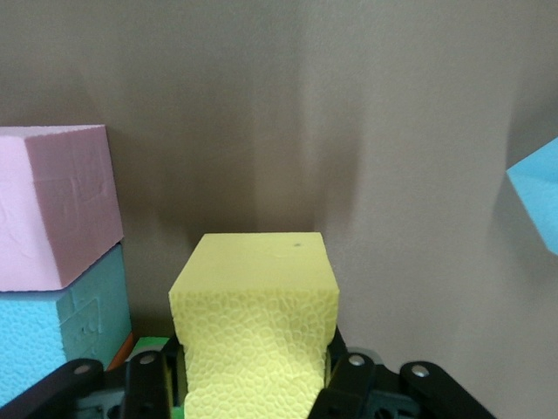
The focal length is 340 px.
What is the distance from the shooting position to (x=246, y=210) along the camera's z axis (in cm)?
18.7

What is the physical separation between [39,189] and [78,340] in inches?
2.87

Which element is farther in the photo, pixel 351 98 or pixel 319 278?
pixel 351 98

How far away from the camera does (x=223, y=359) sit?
12.6 centimetres

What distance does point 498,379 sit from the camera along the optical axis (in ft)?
0.734

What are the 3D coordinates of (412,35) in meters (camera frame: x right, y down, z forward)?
(0.063, -0.085, 0.161)

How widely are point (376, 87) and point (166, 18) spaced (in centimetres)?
10.6

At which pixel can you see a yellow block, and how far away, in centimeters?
(258,323), 12.2 centimeters

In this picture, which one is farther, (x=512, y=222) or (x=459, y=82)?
(x=512, y=222)

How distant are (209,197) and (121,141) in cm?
5.4

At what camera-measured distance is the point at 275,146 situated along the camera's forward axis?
0.177 meters

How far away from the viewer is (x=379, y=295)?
20.4 cm

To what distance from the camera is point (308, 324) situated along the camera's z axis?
123 mm

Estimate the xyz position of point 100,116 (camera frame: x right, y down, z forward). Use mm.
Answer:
(-93, -49, 172)

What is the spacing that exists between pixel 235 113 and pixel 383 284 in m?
0.129

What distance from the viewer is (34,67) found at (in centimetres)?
16.5

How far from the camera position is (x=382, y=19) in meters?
0.159
